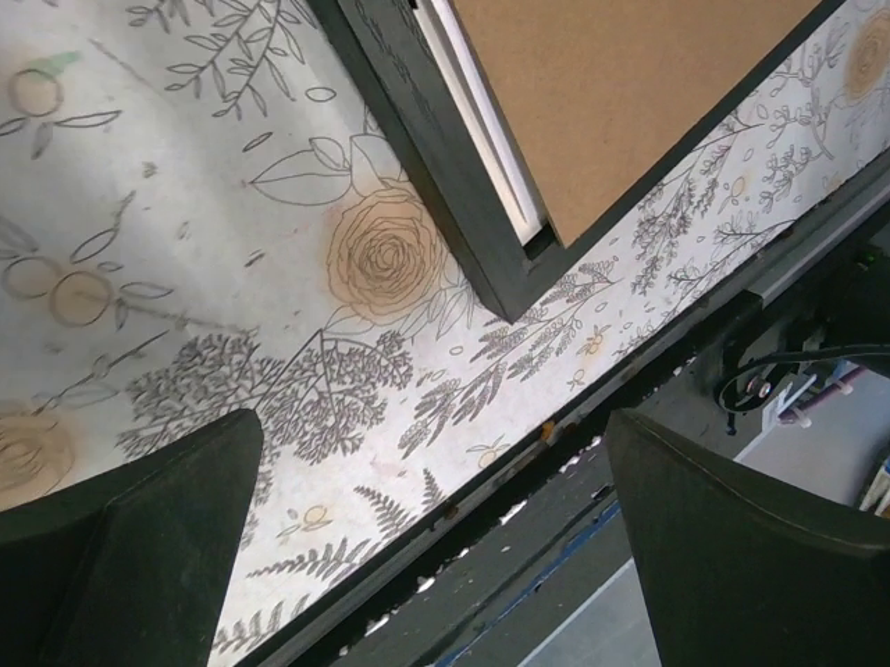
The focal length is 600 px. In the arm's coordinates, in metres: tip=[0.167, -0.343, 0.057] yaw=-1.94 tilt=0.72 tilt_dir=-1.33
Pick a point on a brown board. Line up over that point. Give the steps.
Brown board: at (612, 70)
Where the gripper would land: (358, 350)
Error right in the image: about 0.079 m
Error up in the image: about 0.076 m
Image right, in the arm's axes = (cos(yaw), sin(yaw)) = (cos(-1.94), sin(-1.94)) = (-0.361, -0.933)
Image up, in the arm's axes = (-sin(yaw), cos(yaw)) = (0.933, -0.361)
Move = error right * image right + error up * image up = 0.079 * (-0.361, -0.933) + 0.076 * (0.933, -0.361) = (0.042, -0.101) m
Target = tip + move = (0.167, -0.343) + (0.042, -0.101) = (0.209, -0.444) m
Length of the move = sqrt(0.042^2 + (-0.101)^2) = 0.109 m
Lined up before moving (within 0.02 m)? 0.109 >= 0.02, so no
